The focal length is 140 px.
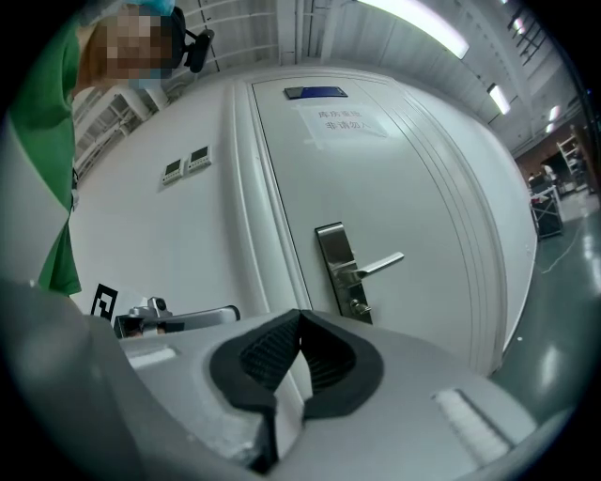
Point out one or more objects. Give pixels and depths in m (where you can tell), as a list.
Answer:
- small key (359, 305): 0.314 m
- lever (381, 265)
- plate (339, 271)
- paper notice (337, 123)

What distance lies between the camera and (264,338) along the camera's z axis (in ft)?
0.221

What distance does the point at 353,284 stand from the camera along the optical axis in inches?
12.81

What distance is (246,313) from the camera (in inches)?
12.46

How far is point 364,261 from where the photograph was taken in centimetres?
35.4

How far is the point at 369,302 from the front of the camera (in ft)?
1.067

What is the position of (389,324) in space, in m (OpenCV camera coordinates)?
(0.240, 0.236, 0.318)

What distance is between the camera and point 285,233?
0.354 m

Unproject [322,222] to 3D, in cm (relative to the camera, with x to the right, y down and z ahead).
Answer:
(5.6, -4.3, 37.5)

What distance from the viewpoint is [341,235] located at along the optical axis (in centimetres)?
35.4

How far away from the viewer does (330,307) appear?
1.066 feet
